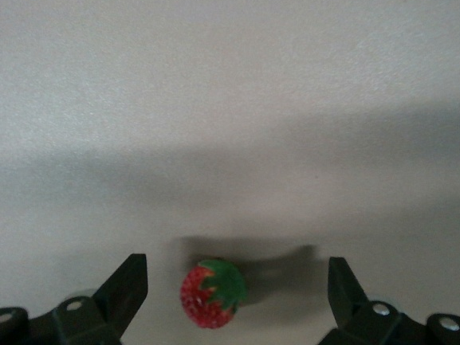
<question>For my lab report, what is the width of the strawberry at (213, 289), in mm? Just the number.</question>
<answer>32</answer>
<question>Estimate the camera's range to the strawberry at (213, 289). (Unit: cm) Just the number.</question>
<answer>14.8</answer>
